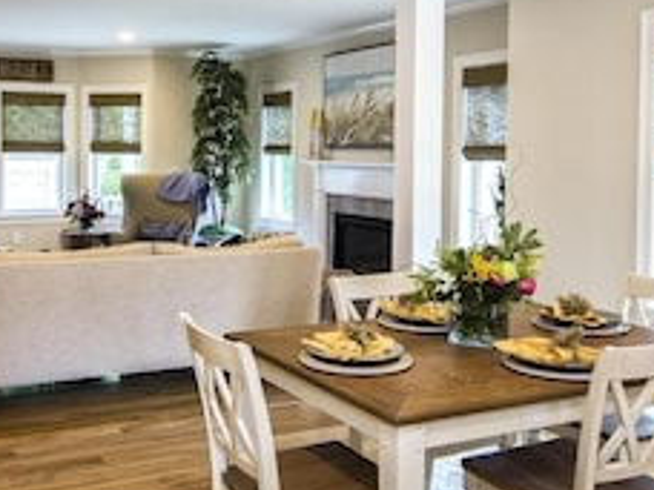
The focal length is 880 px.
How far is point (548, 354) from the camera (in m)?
2.549
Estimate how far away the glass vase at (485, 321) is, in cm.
283.4
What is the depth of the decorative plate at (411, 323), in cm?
307.4
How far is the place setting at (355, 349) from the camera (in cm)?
254.1
